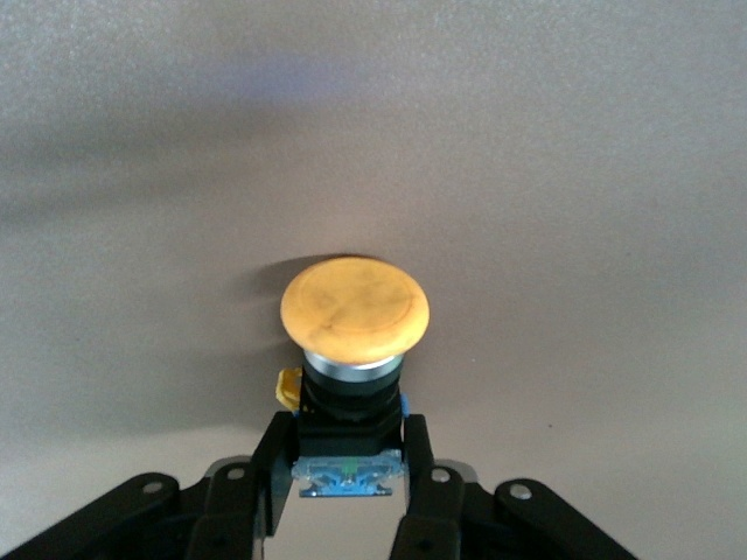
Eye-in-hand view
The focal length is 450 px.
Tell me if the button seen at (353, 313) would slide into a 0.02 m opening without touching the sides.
Nope.
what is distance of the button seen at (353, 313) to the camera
11.5 cm.
